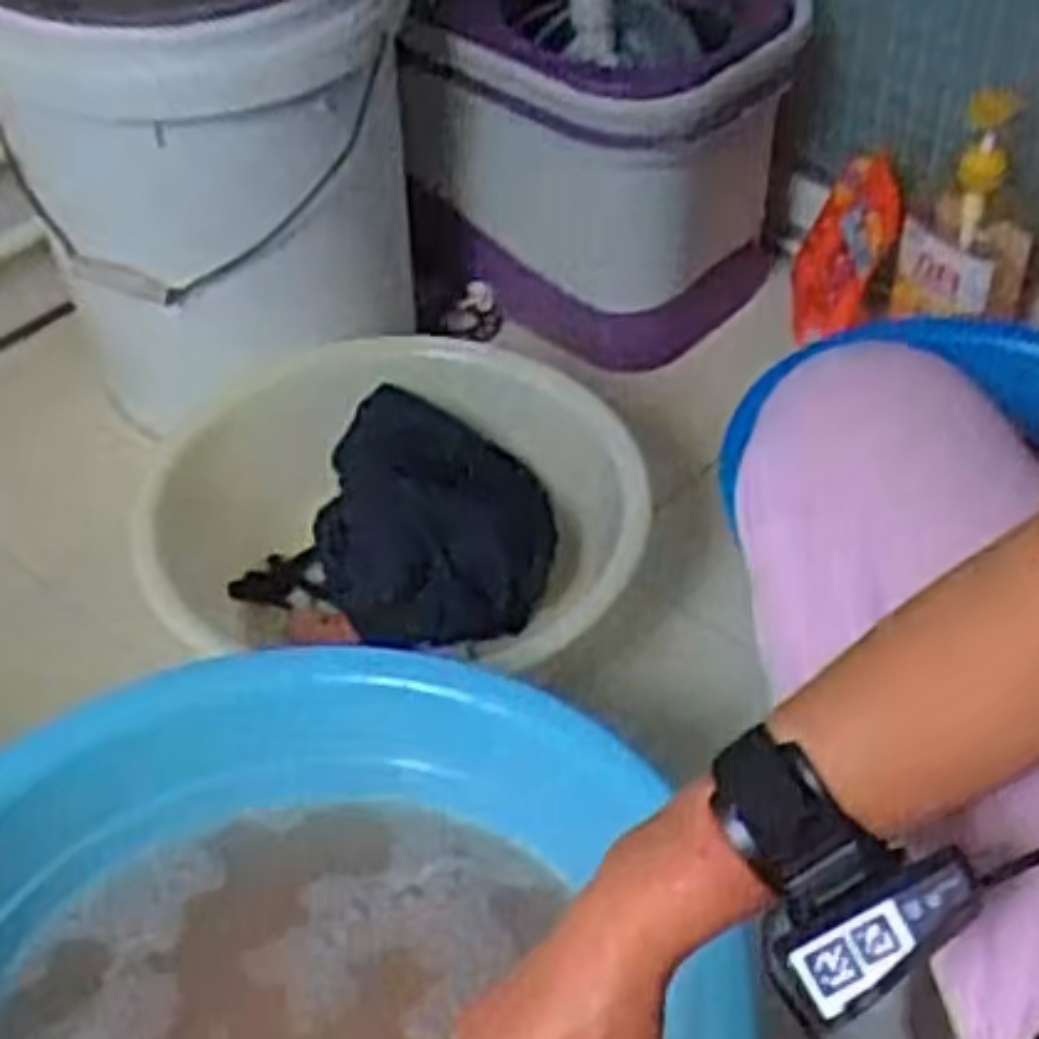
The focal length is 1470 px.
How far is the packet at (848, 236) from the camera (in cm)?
118.9
